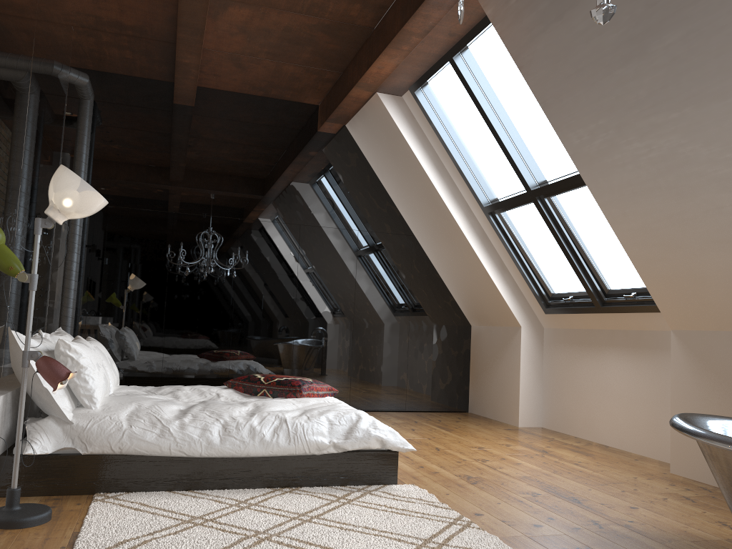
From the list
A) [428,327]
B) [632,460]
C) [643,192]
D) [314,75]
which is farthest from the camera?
[428,327]

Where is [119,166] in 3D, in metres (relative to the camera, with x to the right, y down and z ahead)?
(-2.48, -1.09, 6.39)

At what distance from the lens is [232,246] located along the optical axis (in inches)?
263

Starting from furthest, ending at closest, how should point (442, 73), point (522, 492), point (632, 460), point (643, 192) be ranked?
point (442, 73), point (632, 460), point (643, 192), point (522, 492)

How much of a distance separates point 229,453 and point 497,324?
4.10 meters

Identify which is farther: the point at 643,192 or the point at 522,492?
the point at 643,192

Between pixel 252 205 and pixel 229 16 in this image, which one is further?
pixel 252 205

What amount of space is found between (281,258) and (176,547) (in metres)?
4.51

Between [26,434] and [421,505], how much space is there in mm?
2308

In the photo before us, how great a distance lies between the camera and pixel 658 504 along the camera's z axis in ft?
11.7

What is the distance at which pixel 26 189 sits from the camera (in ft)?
13.7

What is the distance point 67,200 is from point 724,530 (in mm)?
3484

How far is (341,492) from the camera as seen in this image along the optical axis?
3416 mm

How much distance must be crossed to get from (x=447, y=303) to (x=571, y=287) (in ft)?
6.00

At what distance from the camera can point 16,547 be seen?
2.43m

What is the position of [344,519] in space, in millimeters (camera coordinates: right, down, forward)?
(-99, 1147, 2969)

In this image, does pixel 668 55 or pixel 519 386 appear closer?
pixel 668 55

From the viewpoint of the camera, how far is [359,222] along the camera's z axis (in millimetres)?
7121

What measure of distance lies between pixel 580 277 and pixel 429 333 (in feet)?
7.43

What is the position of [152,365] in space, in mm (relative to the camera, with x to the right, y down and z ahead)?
(-2139, 914, 6354)

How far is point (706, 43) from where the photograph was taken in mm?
3088

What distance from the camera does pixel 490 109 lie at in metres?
5.22

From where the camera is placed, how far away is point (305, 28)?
5.26 m
